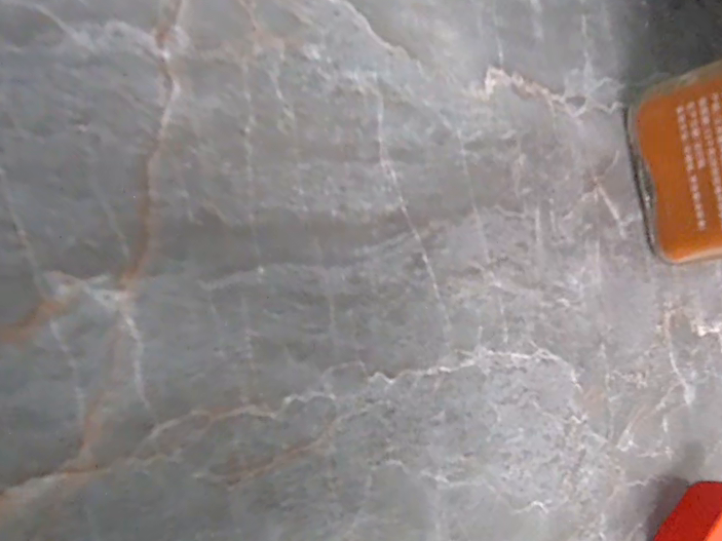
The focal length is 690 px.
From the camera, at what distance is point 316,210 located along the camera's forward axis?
0.404 ft

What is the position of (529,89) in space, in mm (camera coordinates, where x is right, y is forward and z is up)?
(39, 159, 37)

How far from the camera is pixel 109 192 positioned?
0.104 meters

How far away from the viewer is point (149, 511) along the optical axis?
100mm

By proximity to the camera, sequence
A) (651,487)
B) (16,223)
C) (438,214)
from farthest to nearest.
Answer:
(651,487), (438,214), (16,223)

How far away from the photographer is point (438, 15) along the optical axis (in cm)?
14.5

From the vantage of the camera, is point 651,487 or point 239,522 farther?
point 651,487

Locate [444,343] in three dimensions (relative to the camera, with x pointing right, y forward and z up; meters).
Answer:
(0.017, 0.135, -0.014)

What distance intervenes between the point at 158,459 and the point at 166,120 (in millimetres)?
47

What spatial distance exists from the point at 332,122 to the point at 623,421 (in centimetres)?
10.1

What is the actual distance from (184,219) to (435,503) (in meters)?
0.066

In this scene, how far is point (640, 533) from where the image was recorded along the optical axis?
0.543 ft

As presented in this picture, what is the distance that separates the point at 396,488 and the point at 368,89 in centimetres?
6.9

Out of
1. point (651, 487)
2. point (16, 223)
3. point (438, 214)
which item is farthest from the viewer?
point (651, 487)

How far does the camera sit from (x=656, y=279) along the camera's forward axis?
18.1 cm

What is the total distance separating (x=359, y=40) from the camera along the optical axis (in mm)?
133

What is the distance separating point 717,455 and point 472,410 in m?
0.103

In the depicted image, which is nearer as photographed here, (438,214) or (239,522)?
(239,522)

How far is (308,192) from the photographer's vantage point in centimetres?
12.3

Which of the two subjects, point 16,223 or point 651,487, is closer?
point 16,223

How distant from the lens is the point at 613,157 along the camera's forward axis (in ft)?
0.574

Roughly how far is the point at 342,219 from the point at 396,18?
0.039 meters

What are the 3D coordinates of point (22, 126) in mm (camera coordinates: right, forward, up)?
(-43, 99, 16)
